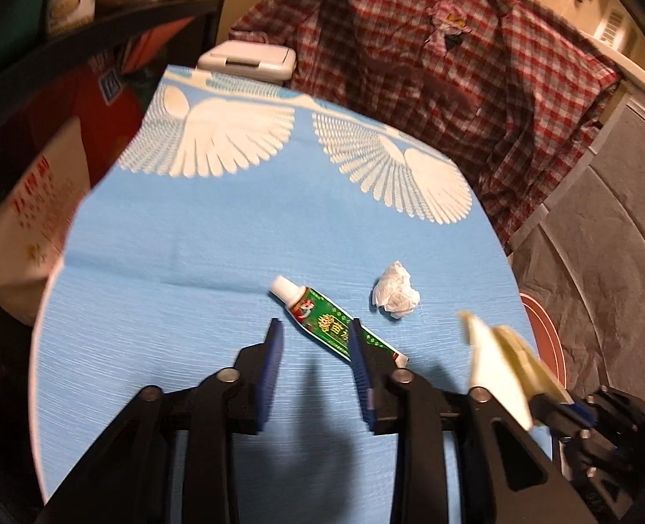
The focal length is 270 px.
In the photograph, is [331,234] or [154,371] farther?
[331,234]

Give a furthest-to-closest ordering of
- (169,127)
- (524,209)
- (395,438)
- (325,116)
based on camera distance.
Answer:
1. (524,209)
2. (325,116)
3. (169,127)
4. (395,438)

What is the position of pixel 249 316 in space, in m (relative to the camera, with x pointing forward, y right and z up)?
(0.162, -0.046, -0.035)

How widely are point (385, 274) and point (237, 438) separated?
0.148 meters

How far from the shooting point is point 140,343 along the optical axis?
12.6 cm

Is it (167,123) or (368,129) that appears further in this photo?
(368,129)

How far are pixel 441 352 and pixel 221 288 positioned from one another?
0.175 m

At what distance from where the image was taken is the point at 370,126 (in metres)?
0.348

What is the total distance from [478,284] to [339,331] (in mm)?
178

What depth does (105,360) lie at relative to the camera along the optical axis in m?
0.110

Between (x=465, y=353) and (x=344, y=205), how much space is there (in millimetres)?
179

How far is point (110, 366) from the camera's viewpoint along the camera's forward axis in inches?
4.32

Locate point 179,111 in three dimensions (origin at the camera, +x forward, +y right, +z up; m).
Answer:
(0.240, -0.166, 0.176)

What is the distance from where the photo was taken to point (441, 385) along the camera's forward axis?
175 millimetres

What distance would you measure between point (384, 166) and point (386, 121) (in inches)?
15.78

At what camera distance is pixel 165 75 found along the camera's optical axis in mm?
219

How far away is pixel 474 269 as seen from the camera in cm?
26.3

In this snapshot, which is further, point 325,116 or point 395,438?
point 325,116

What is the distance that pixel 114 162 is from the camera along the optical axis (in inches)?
12.36

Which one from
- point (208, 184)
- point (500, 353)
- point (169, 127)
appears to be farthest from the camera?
point (169, 127)

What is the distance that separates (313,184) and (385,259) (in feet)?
0.335

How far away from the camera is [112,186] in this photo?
16.7cm

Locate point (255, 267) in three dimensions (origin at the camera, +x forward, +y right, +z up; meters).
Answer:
(0.181, -0.047, -0.004)
